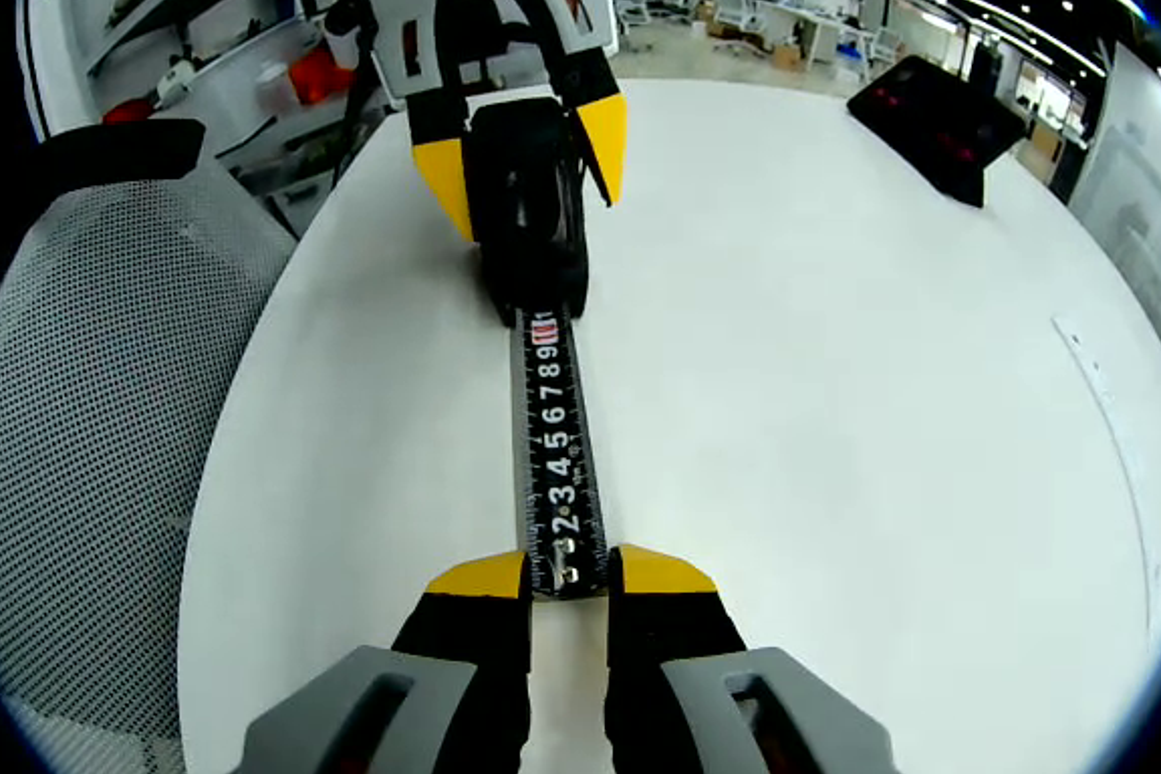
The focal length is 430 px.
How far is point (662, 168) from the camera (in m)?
0.284
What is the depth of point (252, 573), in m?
0.117
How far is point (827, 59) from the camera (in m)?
3.122
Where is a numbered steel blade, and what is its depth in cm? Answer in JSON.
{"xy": [563, 533], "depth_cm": 11.8}
